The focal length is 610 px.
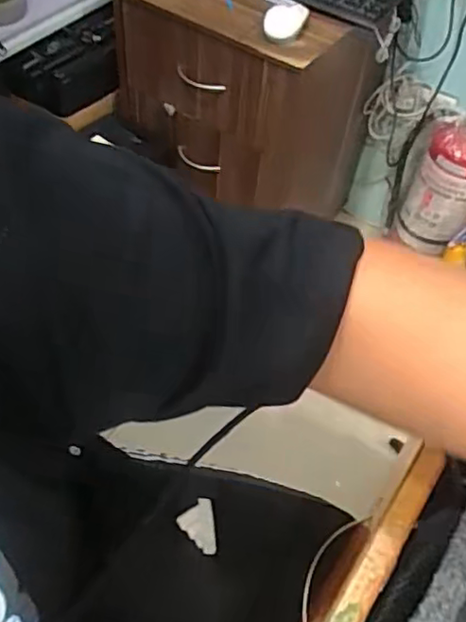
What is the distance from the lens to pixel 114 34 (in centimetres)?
114.8

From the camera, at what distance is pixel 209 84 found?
1.076 m

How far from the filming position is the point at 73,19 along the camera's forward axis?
1117 mm

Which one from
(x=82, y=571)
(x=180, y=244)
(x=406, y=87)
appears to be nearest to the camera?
(x=180, y=244)

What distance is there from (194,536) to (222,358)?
1.007 ft

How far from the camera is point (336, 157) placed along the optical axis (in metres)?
1.484

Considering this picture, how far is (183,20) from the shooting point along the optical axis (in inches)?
39.56

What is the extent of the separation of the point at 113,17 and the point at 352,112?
0.567 metres

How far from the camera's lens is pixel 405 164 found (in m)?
1.376

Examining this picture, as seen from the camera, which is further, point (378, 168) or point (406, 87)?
point (378, 168)

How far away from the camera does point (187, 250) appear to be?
280 millimetres

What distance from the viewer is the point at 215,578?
0.526m

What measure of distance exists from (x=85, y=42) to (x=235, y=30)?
0.386 meters

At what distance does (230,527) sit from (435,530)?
0.199 m

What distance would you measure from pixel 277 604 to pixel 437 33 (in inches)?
42.52

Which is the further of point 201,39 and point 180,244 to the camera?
point 201,39

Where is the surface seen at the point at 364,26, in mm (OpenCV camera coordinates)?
(222, -481, 1005)

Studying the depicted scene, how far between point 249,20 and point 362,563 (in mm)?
903

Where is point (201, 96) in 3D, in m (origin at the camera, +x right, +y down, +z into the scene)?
(-0.059, -0.403, 1.109)

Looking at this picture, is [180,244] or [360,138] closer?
[180,244]

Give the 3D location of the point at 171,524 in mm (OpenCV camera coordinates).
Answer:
(-54, 183, 539)

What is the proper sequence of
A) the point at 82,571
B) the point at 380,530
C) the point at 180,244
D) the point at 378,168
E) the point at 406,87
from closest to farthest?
the point at 180,244 < the point at 380,530 < the point at 82,571 < the point at 406,87 < the point at 378,168

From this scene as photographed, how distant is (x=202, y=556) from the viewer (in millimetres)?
533
